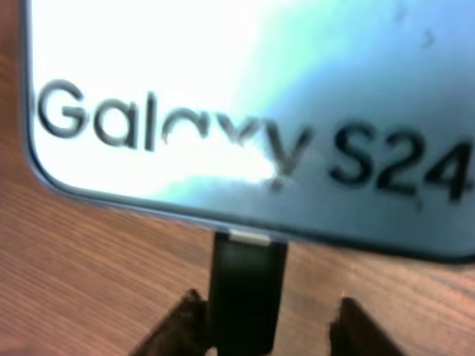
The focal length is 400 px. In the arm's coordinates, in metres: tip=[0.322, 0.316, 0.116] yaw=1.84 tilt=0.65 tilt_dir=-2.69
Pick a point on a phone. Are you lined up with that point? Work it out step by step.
Phone: pixel (286, 98)
Where the gripper would land if lowered straight down: (278, 316)
Error right in the picture ≈ 0.008 m
Error up in the picture ≈ 0.034 m
Picture right, in the arm's axes = (cos(yaw), sin(yaw)) = (cos(1.84), sin(1.84)) = (-0.266, 0.964)
Picture up, in the arm's axes = (-sin(yaw), cos(yaw)) = (-0.964, -0.266)
Move = error right · picture right + error up · picture up = 0.008 · (-0.266, 0.964) + 0.034 · (-0.964, -0.266) = (-0.035, -0.001) m
New position = tip + move = (0.322, 0.316) + (-0.035, -0.001) = (0.287, 0.315) m
Distance to move = √((-0.035)² + (-0.001)²) = 0.035 m
Lined up (within 0.02 m)? 0.035 ≥ 0.02, so no
